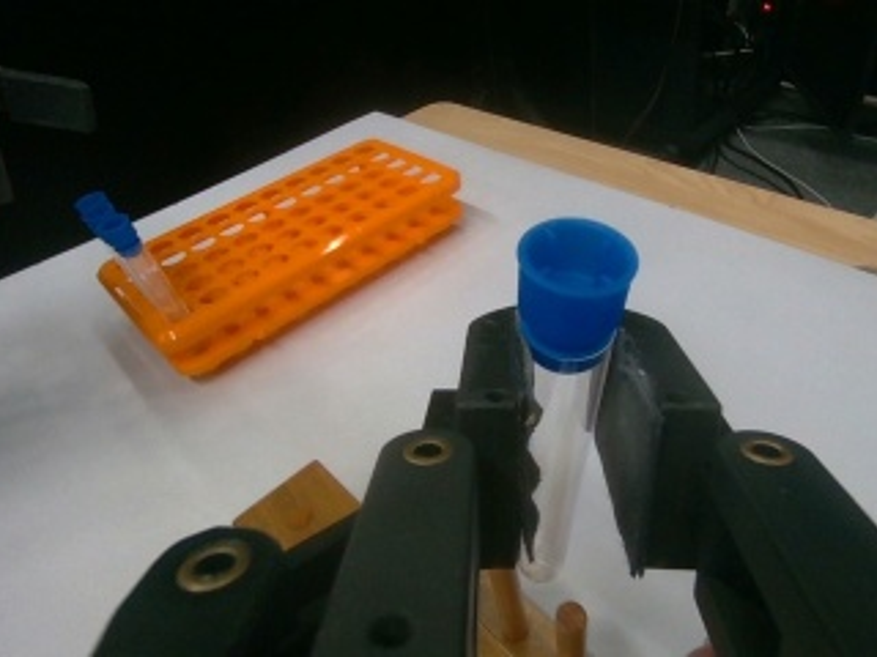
How long is the blue cap at (x=574, y=253), measured along its longest visible side?
20 mm

Hey, how wide's the blue cap at (x=574, y=253)?
13 mm

i need the depth for the blue-capped test tube at (x=110, y=225)
314 mm

